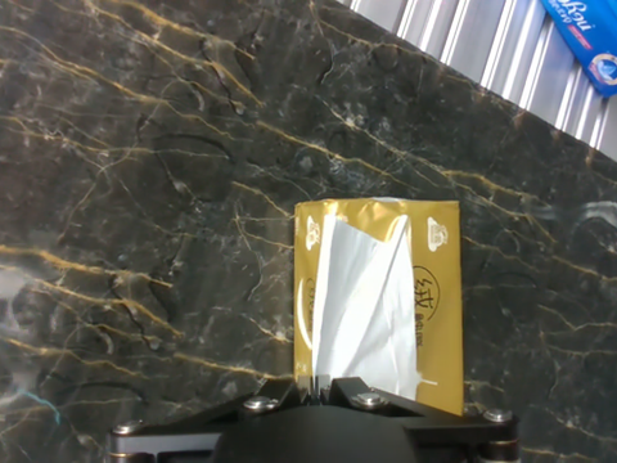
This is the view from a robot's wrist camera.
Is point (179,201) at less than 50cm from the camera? Yes.
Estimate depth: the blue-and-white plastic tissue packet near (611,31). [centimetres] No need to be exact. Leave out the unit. 42
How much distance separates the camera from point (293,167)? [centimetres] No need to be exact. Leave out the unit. 36
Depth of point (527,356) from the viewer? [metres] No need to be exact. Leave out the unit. 0.44
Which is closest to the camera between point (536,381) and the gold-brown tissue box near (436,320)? gold-brown tissue box near (436,320)
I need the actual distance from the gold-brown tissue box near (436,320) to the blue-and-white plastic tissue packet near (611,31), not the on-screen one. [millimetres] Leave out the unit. 266
